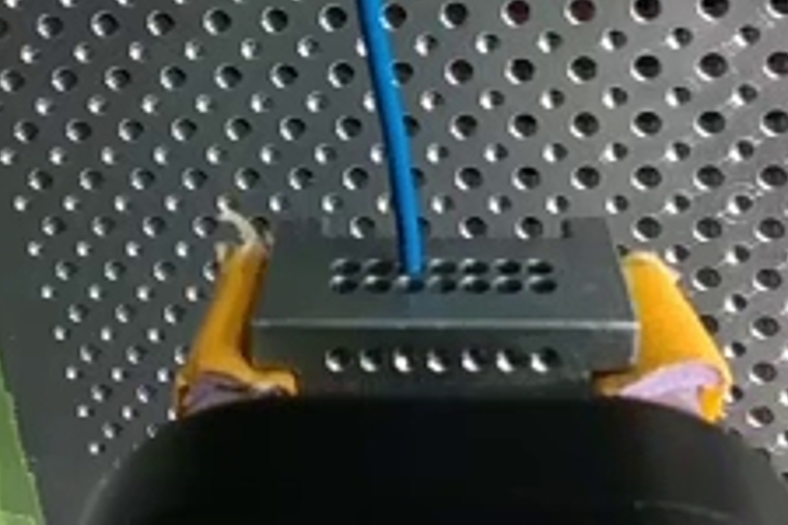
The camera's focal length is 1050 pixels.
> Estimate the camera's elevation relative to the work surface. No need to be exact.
31cm.
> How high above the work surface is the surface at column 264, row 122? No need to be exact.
0cm.
